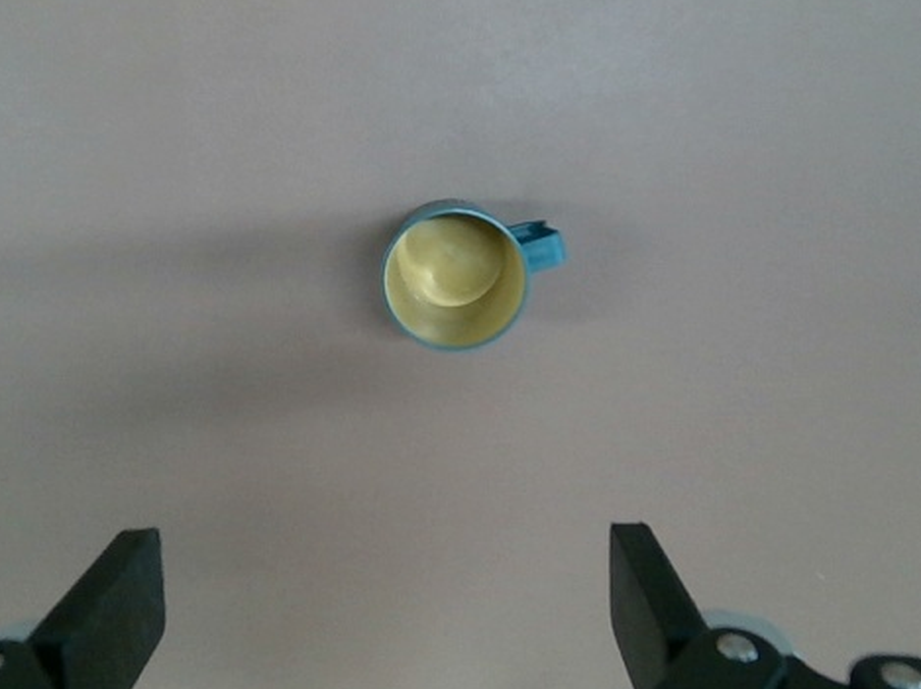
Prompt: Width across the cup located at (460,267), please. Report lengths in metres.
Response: 0.096

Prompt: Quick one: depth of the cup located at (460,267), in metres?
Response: 0.520

